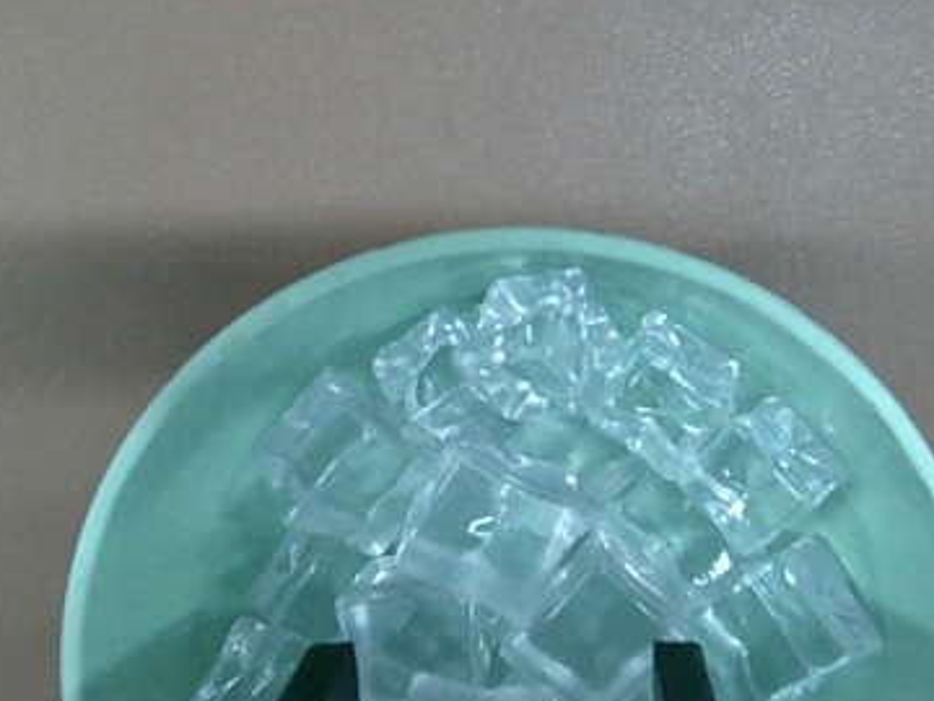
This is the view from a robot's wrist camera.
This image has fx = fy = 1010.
If you stood opposite the camera facing the lens, which side is the pale green bowl near (162,572) on, left or right?
Right

Suppose the picture is shown in a mirror. Does the ice cube near (761,473) then appear on the right?
No

